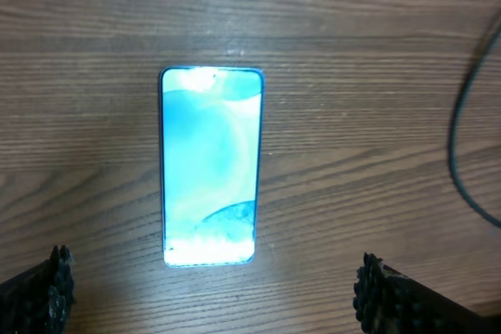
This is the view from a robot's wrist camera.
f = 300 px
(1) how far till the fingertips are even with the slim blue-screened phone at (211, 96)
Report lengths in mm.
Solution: 148 mm.
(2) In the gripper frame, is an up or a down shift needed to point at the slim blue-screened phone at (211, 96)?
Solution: Up.
